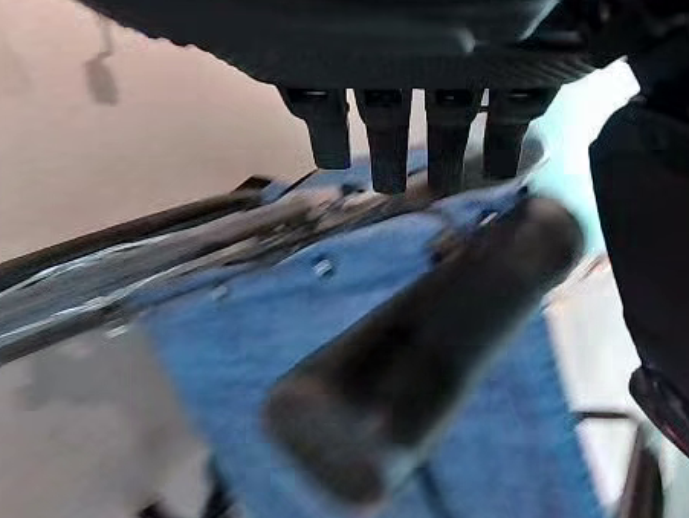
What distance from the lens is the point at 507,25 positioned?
57mm

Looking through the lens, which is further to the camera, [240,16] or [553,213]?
[553,213]

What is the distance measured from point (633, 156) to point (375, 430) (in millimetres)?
53

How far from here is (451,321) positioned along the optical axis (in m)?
0.07

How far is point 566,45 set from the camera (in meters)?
0.06

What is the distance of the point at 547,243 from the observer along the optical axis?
9.3 centimetres

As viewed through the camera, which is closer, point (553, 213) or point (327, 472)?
point (327, 472)

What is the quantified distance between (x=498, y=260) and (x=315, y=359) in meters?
0.04

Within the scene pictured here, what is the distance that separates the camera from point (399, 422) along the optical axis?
0.06 meters

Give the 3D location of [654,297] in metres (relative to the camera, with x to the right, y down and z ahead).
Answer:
(0.050, 0.006, 0.069)

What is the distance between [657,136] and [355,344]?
0.172 feet

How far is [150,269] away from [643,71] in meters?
0.35

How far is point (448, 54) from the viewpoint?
0.216 feet

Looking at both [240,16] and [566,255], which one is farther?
[566,255]

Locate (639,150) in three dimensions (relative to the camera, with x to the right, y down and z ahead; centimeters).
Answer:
(4.2, -1.6, 6.1)

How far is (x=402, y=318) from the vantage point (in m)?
0.07

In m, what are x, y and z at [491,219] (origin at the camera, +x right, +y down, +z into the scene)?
(0.035, -0.010, 0.108)

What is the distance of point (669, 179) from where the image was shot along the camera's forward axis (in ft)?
0.19

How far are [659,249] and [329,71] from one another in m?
0.06

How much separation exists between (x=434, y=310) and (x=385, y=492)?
0.03m

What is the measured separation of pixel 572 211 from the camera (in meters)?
0.10
